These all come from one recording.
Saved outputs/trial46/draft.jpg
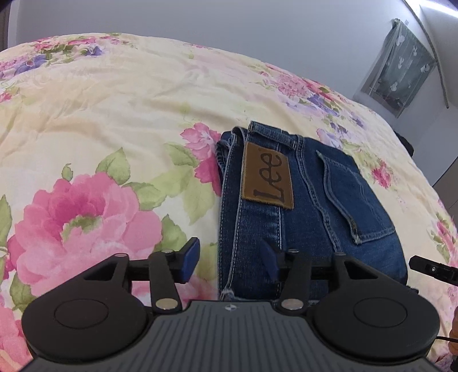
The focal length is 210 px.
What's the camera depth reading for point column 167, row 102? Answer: Approx. 28.8 cm
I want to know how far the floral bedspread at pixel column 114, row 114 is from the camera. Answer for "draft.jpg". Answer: Approx. 23.9 cm
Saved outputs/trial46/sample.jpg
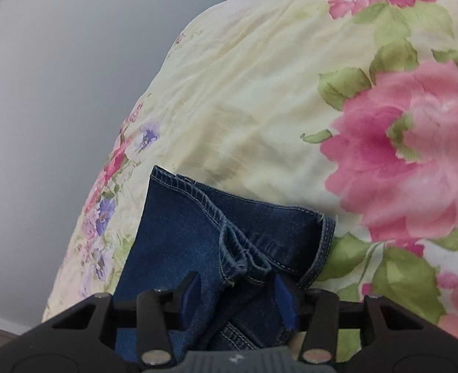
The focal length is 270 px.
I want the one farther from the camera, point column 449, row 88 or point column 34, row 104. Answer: Point column 34, row 104
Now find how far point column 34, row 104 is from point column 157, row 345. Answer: Approx. 188.3 cm
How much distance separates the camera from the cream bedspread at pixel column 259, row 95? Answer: Approx. 26.4 cm
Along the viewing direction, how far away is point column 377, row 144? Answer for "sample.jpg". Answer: Approx. 16.1 cm
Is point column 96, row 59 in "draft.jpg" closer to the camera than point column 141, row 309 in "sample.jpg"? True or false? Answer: False
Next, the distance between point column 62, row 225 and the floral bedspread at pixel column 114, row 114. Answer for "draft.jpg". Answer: Approx. 16.5 cm
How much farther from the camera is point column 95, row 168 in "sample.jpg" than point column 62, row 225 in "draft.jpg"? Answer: 157.7 cm
